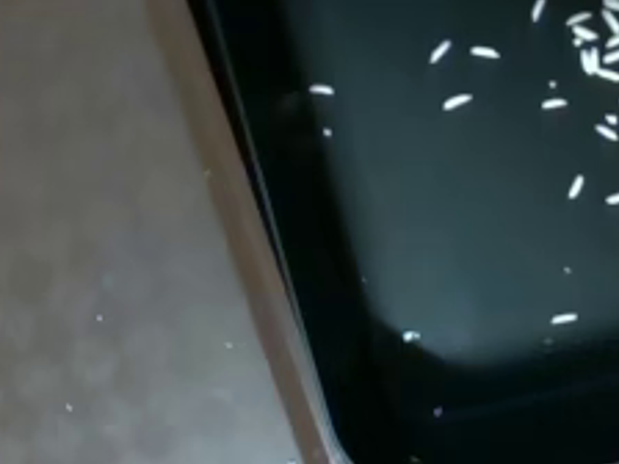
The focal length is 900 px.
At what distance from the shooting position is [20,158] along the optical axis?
0.257m

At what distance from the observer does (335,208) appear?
24.2cm

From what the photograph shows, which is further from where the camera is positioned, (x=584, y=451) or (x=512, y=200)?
(x=512, y=200)

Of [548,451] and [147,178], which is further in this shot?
[147,178]

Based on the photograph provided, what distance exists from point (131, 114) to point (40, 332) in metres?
0.066

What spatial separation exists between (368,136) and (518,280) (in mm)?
55

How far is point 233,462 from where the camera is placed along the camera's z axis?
0.253 meters

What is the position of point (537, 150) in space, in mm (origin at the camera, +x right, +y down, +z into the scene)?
(60, -21, 231)

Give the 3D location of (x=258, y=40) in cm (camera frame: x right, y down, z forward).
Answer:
(-1.2, -4.9, 23.9)

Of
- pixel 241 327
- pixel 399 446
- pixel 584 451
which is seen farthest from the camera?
pixel 241 327

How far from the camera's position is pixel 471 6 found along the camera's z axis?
0.232 metres

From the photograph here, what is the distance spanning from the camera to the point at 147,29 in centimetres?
24.8

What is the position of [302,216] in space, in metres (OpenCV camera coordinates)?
(-0.001, -0.004, 0.236)

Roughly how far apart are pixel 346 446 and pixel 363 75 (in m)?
0.096

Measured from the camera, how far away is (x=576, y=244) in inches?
9.10

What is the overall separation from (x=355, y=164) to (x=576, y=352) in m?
0.078

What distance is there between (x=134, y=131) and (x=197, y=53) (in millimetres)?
27

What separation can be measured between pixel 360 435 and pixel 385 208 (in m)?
0.061

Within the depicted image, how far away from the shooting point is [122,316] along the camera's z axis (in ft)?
0.838

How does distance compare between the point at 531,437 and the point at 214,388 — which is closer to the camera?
the point at 531,437

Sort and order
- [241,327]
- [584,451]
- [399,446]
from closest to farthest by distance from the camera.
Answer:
[584,451] → [399,446] → [241,327]

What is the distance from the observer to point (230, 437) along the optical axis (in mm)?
253

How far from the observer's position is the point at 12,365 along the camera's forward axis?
262 mm
